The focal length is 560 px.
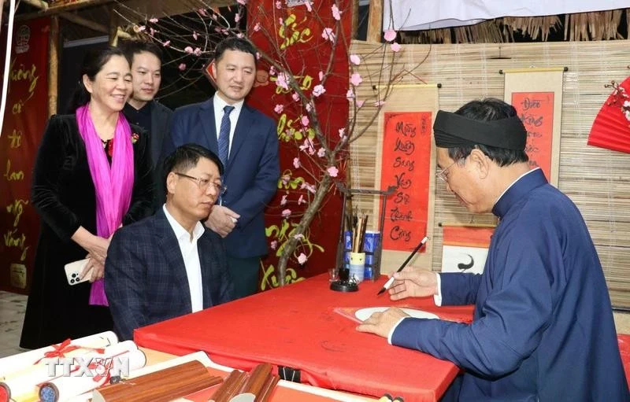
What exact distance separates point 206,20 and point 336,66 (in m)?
1.51

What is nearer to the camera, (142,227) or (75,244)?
(142,227)

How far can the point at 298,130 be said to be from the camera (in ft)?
12.4

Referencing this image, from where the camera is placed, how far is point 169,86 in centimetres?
483

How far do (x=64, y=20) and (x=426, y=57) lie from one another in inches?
166

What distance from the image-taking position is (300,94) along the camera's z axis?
10.2 feet

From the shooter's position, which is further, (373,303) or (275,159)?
(275,159)

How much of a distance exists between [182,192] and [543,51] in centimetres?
190

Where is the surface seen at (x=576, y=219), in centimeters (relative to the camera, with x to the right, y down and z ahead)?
(66, 5, 141)

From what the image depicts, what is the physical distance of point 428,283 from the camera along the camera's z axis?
1.93m

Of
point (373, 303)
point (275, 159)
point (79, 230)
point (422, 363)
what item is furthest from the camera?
point (275, 159)

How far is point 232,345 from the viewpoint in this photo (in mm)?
1376

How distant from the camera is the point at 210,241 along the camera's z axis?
2.32 metres

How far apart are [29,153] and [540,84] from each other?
202 inches

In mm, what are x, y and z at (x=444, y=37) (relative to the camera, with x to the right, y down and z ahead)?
(735, -929, 3195)

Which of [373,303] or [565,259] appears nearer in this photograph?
[565,259]

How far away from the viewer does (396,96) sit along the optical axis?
3119 millimetres

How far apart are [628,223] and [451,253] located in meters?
0.83

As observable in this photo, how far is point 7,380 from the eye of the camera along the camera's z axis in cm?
108

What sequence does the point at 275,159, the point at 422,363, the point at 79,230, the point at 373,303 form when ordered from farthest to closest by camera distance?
the point at 275,159, the point at 79,230, the point at 373,303, the point at 422,363

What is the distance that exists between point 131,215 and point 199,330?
140 cm

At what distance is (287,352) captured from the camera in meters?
1.34

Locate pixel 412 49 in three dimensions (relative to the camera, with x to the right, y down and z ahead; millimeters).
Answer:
(532, -827, 3082)
